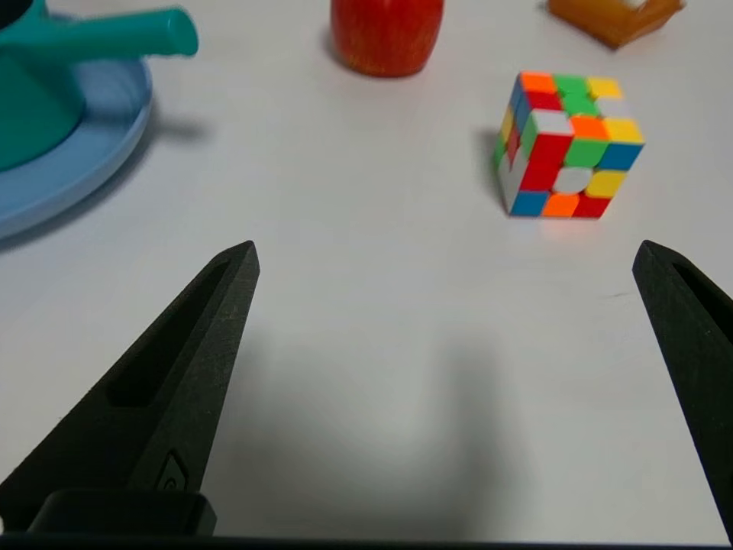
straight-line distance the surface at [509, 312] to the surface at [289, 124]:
0.180 m.
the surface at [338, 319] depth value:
0.229 m.
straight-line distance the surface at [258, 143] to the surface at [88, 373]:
0.157 m.
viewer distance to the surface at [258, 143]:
0.301 m.
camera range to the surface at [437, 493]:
0.184 m.
